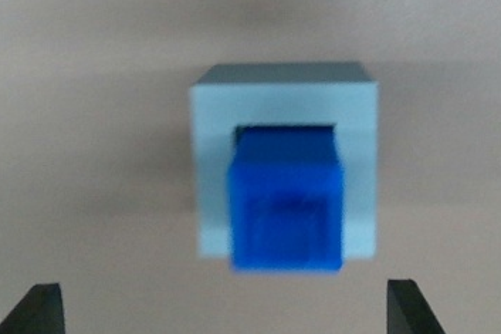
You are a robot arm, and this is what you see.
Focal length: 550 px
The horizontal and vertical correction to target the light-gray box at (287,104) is 2 centimetres right and 3 centimetres up.
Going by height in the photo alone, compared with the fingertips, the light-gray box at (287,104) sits higher.
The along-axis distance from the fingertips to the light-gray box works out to 12 centimetres.
